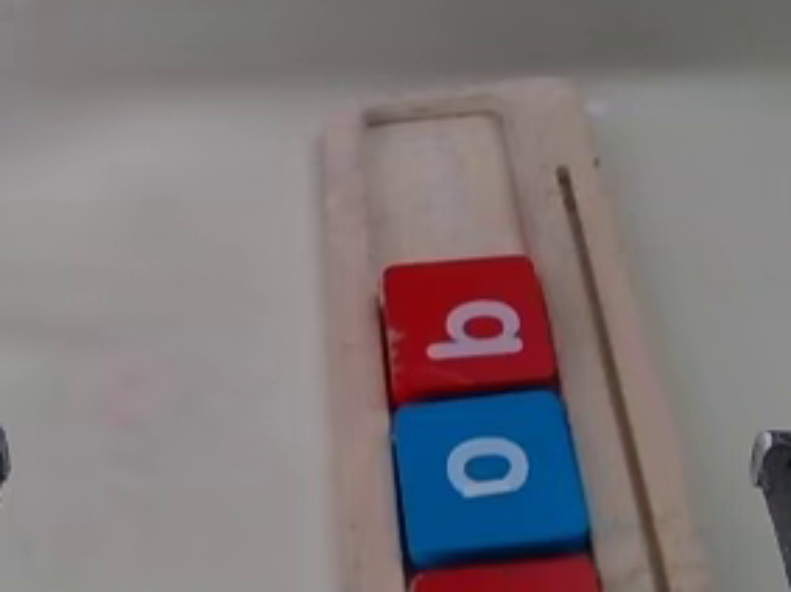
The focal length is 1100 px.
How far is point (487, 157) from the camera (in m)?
0.243
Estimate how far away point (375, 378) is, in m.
0.210
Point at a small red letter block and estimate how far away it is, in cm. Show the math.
Location: (465, 322)
Edge pixels: (385, 336), (546, 314)
Size in pixels = √((546 - 385)² + (336 - 314)²) = 162 px
Physical size ≈ 3.0 cm
Depth = focal length · physical size / size in pixels = 1100 · 3.0 / 162 = 20.4 cm
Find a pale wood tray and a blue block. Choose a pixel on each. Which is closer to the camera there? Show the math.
Pale wood tray: at (479, 171), depth ≈ 24.1 cm
Blue block: at (484, 464), depth ≈ 19.0 cm
Comparison: 19.0 < 24.1
Answer: blue block
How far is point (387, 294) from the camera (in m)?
0.214
